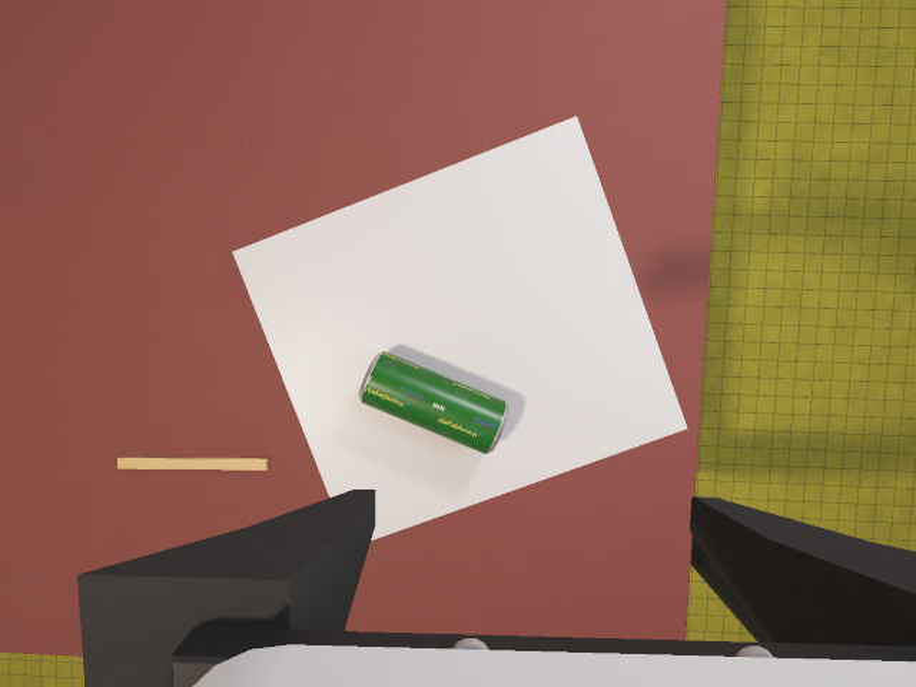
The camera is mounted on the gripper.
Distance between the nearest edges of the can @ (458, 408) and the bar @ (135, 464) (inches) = 4.9 in
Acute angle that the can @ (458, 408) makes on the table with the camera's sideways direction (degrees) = 22 degrees
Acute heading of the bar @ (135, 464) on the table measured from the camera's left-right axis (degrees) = 0 degrees
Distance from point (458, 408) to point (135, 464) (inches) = 13.5 in
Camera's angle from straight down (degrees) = 4 degrees
